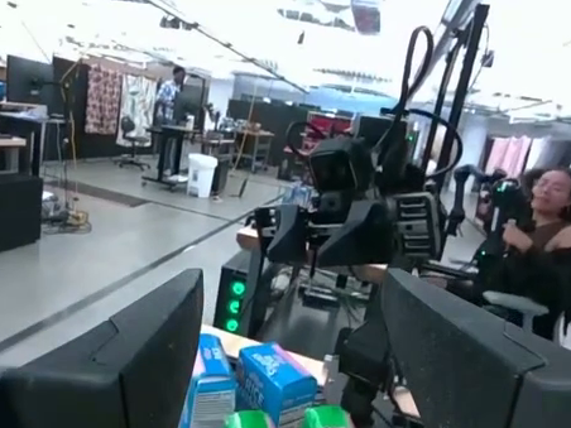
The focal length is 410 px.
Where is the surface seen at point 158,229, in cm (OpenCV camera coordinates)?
(-125.9, 15.0, 397.7)

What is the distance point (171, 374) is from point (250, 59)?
5436 mm

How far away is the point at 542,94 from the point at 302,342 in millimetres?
4011

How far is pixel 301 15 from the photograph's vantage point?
491.1 cm

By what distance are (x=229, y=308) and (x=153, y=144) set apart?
149.17 inches

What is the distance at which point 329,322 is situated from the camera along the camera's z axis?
260.1 cm

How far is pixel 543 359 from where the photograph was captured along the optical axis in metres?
0.06

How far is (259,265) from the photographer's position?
6.481ft

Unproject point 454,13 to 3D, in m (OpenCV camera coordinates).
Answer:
(1.137, -1.359, 2.829)

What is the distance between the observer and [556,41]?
174.46 inches

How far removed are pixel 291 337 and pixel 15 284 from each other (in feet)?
5.77

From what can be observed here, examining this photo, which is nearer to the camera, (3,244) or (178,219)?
(3,244)

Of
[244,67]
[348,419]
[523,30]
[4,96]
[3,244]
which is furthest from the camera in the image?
[244,67]

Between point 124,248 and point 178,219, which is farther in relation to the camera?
point 178,219

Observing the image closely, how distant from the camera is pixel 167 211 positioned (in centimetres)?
458.8

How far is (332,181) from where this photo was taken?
0.40 metres

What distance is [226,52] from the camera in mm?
5157

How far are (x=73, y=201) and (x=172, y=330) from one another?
4.69 m

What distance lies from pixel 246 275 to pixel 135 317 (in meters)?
2.04

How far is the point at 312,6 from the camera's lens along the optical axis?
15.945 feet

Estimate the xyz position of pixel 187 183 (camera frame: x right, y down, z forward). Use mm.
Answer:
(-1338, -412, 5505)

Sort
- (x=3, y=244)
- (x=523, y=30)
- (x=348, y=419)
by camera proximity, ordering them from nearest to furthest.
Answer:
(x=348, y=419)
(x=3, y=244)
(x=523, y=30)

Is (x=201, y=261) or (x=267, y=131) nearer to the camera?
(x=201, y=261)
